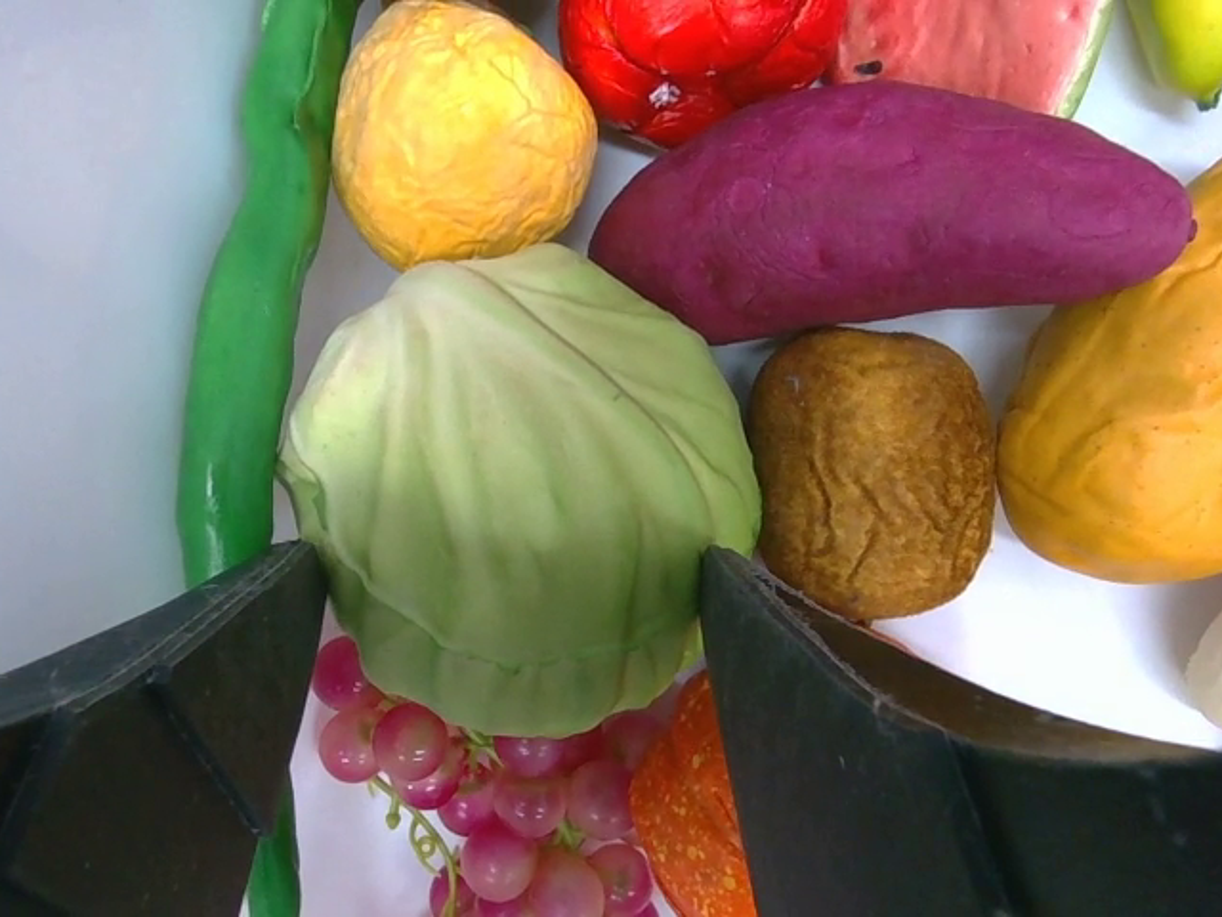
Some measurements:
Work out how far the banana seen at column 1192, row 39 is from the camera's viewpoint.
16.4cm
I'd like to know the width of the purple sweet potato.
4.4cm
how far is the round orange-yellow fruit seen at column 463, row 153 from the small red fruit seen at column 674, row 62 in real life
4.5cm
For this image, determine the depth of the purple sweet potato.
15.2cm
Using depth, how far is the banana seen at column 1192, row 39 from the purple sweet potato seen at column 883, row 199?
7.8cm
